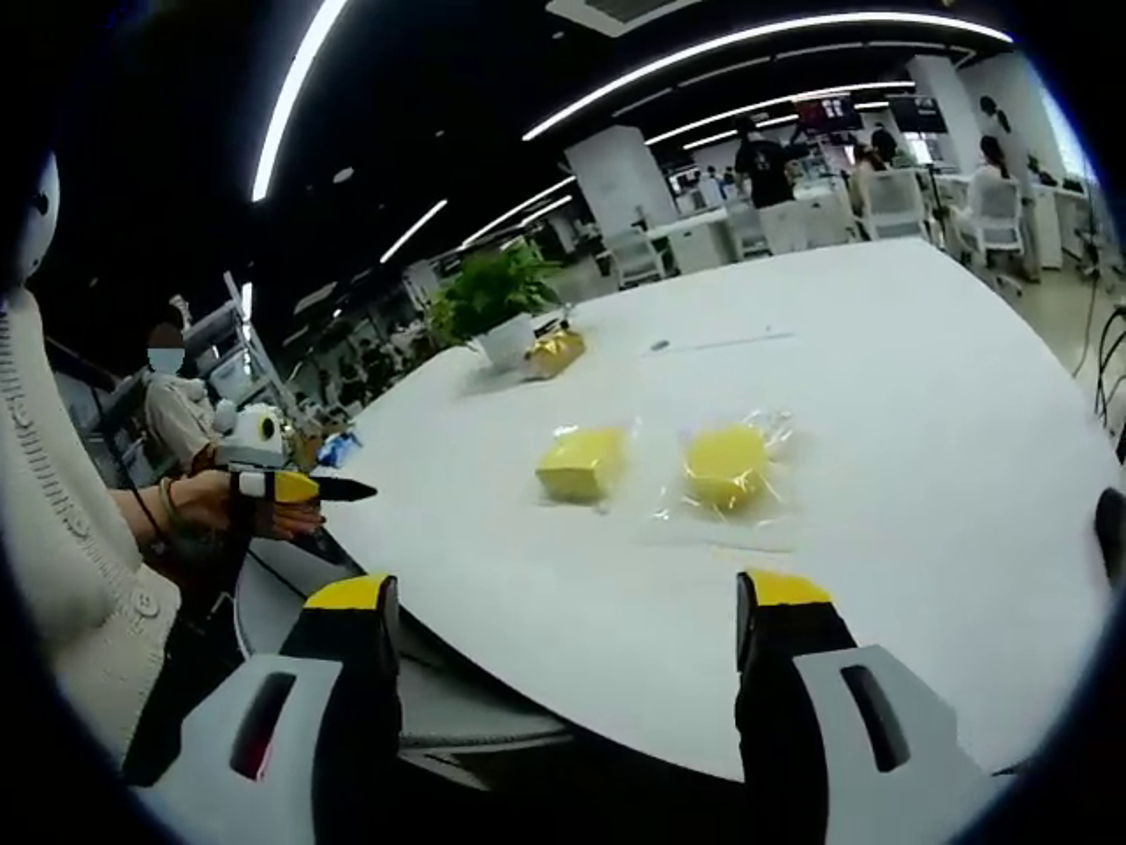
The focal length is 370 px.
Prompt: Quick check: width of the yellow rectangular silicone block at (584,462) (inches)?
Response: about 3.7 in

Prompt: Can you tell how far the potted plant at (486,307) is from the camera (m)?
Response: about 0.891 m

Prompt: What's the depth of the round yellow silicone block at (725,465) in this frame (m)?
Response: about 0.293 m

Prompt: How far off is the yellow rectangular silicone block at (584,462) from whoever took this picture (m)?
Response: about 0.389 m

